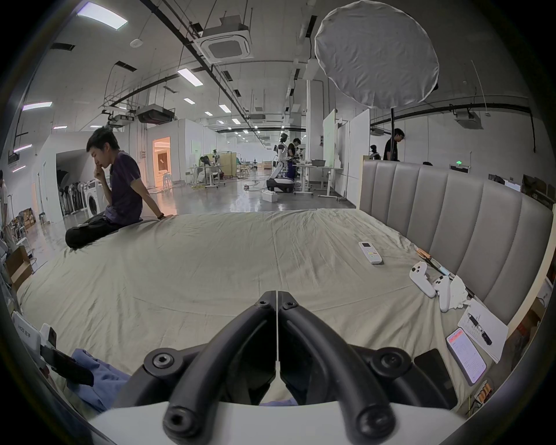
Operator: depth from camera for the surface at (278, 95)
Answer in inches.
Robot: Close to 210.2 in.
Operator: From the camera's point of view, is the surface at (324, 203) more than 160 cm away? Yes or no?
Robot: Yes.
